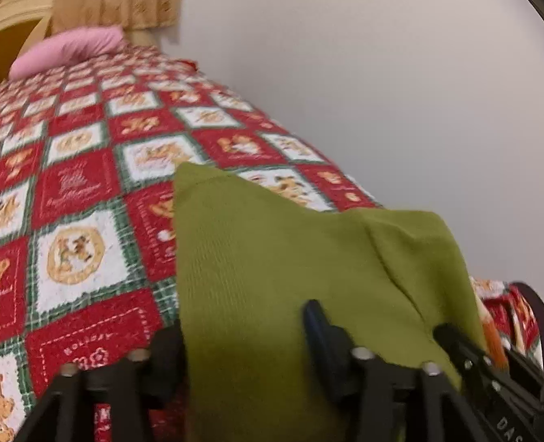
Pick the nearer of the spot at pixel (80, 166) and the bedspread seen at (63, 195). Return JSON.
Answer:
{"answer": "bedspread seen at (63, 195)"}
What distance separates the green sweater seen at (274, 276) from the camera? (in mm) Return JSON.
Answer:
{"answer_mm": 121}
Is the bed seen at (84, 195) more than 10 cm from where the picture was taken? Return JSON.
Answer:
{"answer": true}
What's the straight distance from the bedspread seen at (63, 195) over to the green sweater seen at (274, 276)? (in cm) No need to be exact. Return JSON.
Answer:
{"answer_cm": 20}
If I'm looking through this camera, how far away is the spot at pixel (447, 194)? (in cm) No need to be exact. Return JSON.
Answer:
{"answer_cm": 90}
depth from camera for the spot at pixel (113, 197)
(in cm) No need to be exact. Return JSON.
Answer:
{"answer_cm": 18}
